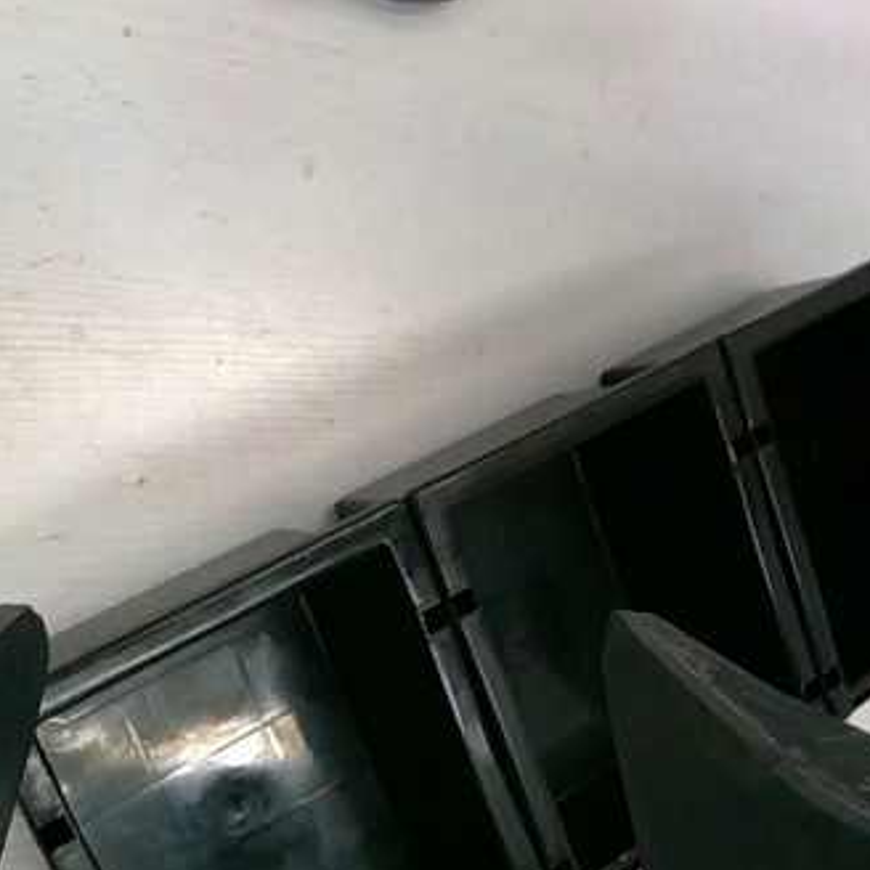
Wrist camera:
Question: Distance of the black three-compartment plastic tray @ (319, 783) from the lens? (Unit: m) A rough figure will do. Number only.
Answer: 0.36

